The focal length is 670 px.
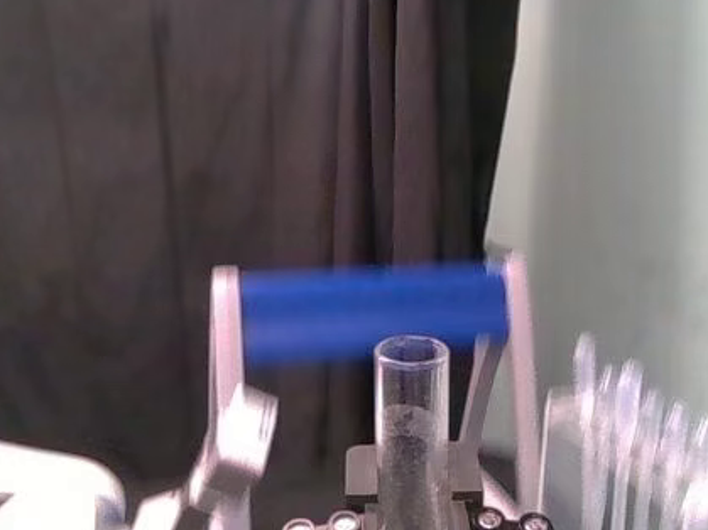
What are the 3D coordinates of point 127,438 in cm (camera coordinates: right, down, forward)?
(-37.7, 28.8, 113.0)

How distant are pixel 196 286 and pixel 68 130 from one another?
314 millimetres

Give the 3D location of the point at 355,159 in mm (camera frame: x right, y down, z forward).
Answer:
(3, -159, 994)

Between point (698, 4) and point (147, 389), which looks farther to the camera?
point (147, 389)

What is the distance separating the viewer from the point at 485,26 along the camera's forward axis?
1013mm

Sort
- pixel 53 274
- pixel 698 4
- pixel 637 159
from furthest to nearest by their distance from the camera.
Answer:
pixel 53 274 → pixel 637 159 → pixel 698 4

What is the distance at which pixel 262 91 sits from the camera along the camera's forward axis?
1054 millimetres

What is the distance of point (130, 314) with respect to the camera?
1.092m

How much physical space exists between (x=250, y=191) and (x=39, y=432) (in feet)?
1.714

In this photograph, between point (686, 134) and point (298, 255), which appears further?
point (298, 255)

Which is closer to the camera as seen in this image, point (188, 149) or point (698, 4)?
point (698, 4)

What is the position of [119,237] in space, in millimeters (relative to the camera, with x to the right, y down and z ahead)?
(-372, -45, 1062)

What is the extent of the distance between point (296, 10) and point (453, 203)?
411 millimetres

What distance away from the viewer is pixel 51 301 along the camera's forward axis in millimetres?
1063

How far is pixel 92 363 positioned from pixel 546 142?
0.876m

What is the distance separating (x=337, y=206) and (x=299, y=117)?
0.164 m

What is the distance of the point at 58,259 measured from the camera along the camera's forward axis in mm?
1053

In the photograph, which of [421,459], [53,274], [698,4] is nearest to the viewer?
[421,459]

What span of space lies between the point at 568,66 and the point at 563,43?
0.153ft

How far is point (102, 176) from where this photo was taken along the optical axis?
1042mm

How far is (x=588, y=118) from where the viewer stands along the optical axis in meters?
1.079

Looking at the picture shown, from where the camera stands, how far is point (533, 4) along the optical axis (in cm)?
120.9

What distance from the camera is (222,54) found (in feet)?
3.395
